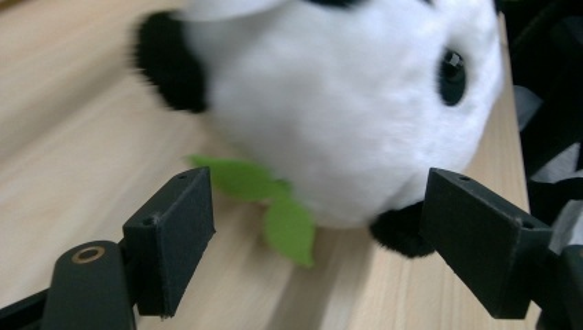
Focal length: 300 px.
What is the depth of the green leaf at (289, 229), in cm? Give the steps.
Physical size ≈ 2.1 cm
Endpoints: (287, 256), (292, 198)
Apparent size = √((292 - 287)² + (256 - 198)²) = 58 px
Depth = focal length × physical size / apparent size = 300 × 2.1 / 58 = 10.9 cm
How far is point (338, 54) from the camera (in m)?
0.086
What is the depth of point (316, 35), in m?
0.085
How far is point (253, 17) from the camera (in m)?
0.084
